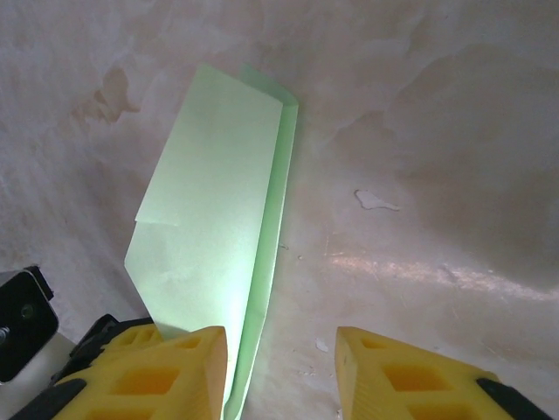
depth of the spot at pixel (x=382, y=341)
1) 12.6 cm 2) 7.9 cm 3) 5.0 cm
2
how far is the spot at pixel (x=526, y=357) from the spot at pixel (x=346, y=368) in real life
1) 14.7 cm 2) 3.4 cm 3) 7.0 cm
3
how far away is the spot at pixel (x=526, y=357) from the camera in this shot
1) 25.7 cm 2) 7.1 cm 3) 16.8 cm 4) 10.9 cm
4
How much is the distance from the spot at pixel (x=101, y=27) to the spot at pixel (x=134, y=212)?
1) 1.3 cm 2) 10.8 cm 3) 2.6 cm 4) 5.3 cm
2
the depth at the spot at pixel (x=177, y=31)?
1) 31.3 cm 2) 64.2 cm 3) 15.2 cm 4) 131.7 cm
3
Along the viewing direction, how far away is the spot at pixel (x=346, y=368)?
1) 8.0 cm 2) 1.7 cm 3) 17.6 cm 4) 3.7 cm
1
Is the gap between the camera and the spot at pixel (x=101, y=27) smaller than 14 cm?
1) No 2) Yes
1
